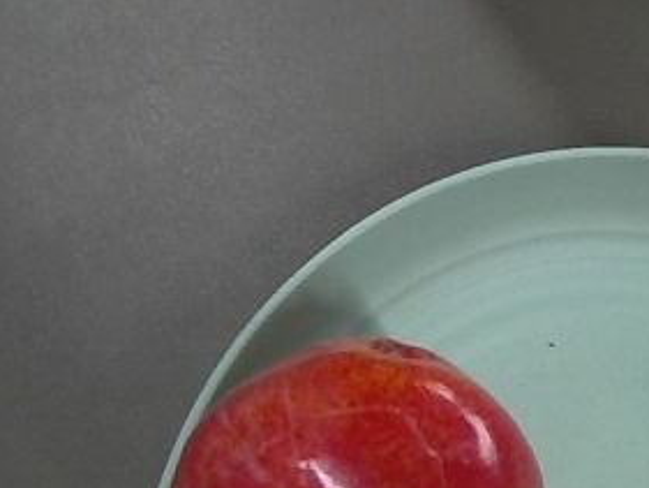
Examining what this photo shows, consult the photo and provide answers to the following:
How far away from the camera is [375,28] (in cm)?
30.8

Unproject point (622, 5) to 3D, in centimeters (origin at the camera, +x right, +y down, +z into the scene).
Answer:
(8.9, -7.1, 31.0)

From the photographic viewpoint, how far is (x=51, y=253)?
11.38 inches

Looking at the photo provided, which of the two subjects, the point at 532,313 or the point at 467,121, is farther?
the point at 467,121

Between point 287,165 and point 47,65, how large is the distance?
7.1cm

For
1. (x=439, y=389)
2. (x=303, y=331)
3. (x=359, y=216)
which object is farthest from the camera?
(x=359, y=216)

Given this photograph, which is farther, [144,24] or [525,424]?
[144,24]

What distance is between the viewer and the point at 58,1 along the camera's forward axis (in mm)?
310

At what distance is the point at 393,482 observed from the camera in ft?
0.657

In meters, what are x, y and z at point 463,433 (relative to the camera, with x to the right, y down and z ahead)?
(0.027, 0.037, 0.209)

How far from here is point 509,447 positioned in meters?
0.215

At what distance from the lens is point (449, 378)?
0.221 m

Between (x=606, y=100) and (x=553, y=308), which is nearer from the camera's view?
(x=553, y=308)

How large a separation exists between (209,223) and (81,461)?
0.223ft

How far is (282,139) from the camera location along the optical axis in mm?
298

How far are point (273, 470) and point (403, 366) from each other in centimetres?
3.4

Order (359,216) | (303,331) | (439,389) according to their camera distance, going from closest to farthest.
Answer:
1. (439,389)
2. (303,331)
3. (359,216)

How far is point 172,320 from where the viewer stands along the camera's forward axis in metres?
0.284

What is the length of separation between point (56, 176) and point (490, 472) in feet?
0.488

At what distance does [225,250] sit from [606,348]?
0.104 m

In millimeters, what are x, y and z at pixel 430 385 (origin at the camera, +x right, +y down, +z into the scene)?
(22, 29, 216)

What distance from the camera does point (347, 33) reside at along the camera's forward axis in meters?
0.307

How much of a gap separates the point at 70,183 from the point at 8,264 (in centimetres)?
2.6
